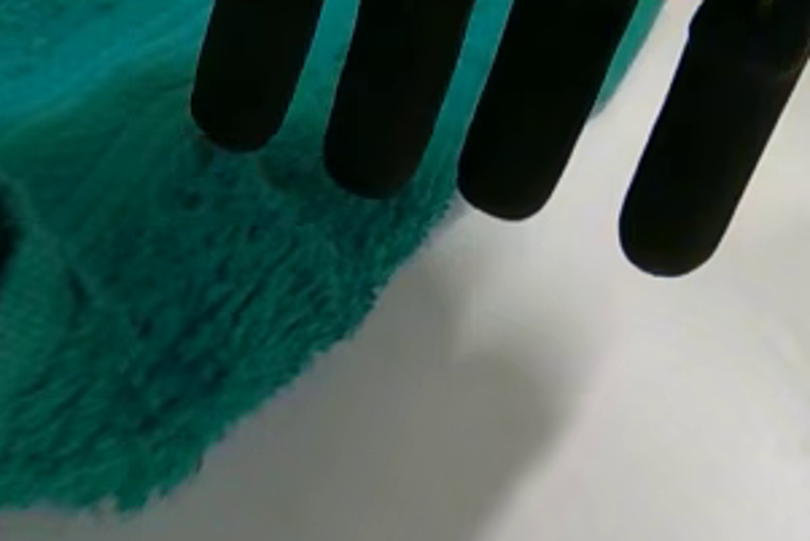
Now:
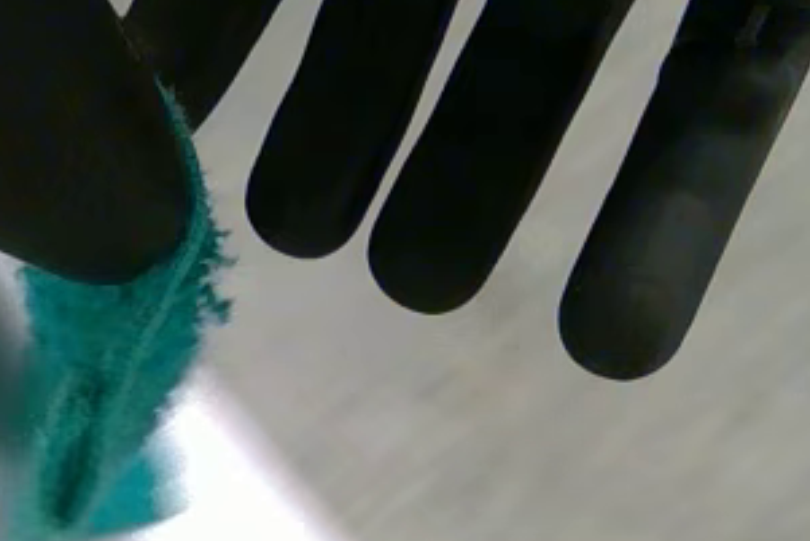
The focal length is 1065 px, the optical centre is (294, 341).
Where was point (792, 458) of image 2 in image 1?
out of view
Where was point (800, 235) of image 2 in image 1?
out of view
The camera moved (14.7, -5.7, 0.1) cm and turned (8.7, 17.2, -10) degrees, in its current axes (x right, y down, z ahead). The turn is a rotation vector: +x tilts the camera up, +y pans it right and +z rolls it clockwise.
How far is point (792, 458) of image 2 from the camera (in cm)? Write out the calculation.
In image 1: out of view, so can't triangulate
Depth by eye ≈ 54.5 cm
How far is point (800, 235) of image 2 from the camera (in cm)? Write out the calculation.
In image 1: out of view, so can't triangulate
Depth by eye ≈ 52.4 cm
